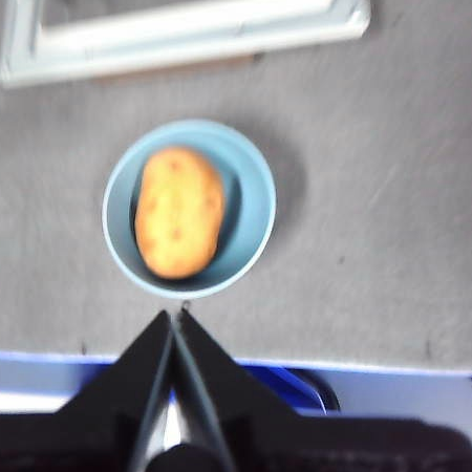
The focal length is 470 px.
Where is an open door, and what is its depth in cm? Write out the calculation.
Pixel: (190, 26)
Edges: (4, 32), (363, 32)
Size in the image = 363 - 4 = 359 px
Real size ~ 30.6 cm
Distance = focal length * real size / size in the image = 470 * 30.6 / 359 = 40.1 cm
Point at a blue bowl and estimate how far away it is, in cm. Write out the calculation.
Pixel: (248, 168)
Edges: (124, 273), (253, 144)
Size in the image = sqrt((253 - 124)**2 + (273 - 144)**2) = 182 px
Real size ~ 12.0 cm
Distance = focal length * real size / size in the image = 470 * 12.0 / 182 = 31.0 cm
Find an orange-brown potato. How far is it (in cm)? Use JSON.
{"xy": [178, 213], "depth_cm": 30.5}
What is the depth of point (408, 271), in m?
0.319
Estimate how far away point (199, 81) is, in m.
0.392
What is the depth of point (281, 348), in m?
0.334
